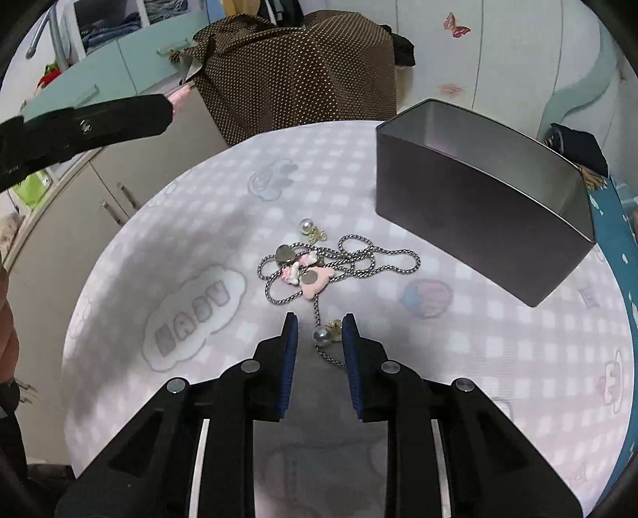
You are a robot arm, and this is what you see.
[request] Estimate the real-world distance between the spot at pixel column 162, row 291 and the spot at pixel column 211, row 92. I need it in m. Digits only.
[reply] 0.780
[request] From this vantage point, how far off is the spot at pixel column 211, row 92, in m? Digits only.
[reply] 0.628
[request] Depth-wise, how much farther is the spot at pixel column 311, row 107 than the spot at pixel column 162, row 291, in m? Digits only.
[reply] 0.355
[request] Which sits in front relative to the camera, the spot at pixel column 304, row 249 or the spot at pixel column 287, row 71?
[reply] spot at pixel column 304, row 249
